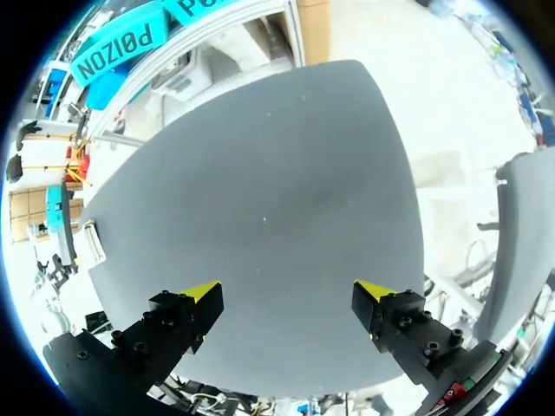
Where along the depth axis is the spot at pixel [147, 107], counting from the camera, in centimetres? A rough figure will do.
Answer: ~101cm
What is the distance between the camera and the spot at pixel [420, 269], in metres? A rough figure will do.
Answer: ~0.23m
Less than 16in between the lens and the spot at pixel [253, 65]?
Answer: no
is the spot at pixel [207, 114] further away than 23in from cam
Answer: no
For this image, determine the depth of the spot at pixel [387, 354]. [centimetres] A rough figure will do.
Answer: ~24cm
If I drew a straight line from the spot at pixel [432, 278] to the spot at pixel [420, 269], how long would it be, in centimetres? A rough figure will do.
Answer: ~99cm
